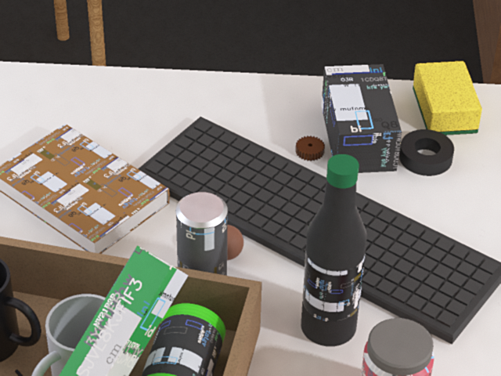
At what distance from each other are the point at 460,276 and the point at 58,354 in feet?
1.487

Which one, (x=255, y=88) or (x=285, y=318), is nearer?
(x=285, y=318)

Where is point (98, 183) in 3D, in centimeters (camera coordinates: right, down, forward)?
(-17.8, -0.5, 151.4)

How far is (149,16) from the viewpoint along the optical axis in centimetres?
321.2

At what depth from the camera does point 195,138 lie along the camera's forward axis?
1587 mm

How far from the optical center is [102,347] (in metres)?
1.209

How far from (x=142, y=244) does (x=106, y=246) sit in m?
0.042

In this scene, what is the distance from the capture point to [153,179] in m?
1.520

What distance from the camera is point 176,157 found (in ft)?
5.134

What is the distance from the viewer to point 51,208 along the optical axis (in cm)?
148.1

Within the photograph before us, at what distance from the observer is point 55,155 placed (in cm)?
154.8

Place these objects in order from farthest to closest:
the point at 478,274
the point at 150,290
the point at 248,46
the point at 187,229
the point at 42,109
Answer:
the point at 248,46, the point at 42,109, the point at 478,274, the point at 187,229, the point at 150,290

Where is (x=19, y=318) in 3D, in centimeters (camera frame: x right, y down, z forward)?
(-24.7, 13.9, 138.7)

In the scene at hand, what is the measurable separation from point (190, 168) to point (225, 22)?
5.567 feet

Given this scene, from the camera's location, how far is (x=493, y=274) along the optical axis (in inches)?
56.39

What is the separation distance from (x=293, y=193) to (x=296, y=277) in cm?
12.1

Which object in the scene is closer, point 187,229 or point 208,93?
point 187,229
